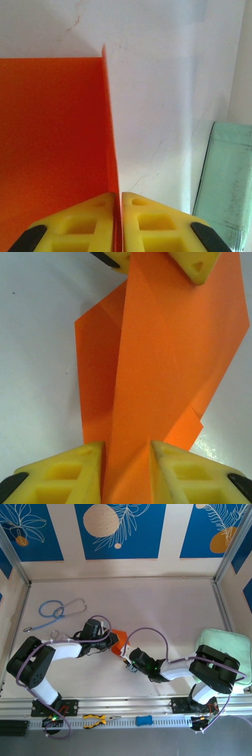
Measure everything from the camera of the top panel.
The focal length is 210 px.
From the paper at (31, 137), how far is point (237, 223)?
16.1 inches.
is the camera less than 2.7 inches away from the paper at (31, 137)
No.
Say the depth of point (241, 86).
24.6 inches.
